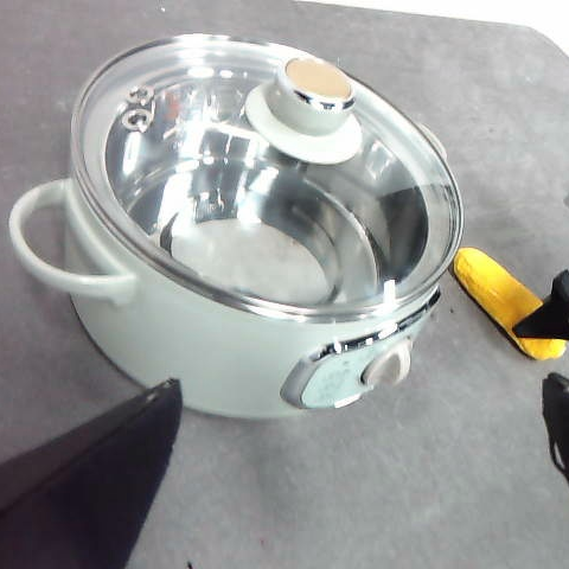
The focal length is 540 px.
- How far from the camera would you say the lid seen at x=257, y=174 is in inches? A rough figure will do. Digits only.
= 17
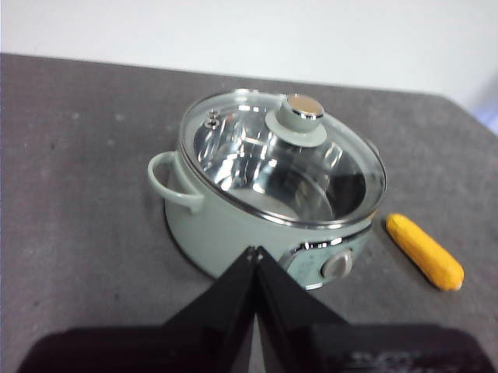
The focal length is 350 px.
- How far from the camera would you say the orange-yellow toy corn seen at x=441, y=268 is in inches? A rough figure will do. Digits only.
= 19
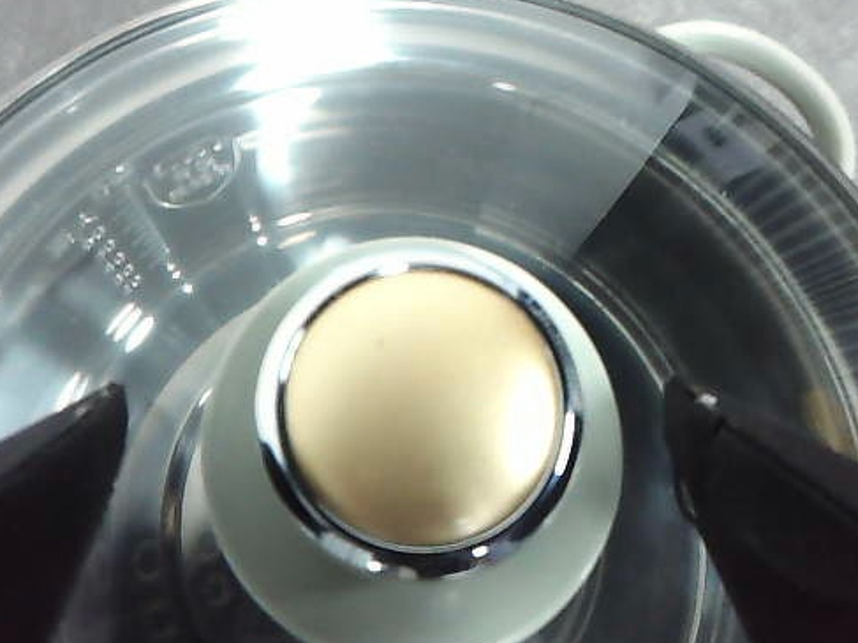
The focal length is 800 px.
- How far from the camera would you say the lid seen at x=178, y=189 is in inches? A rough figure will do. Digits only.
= 8
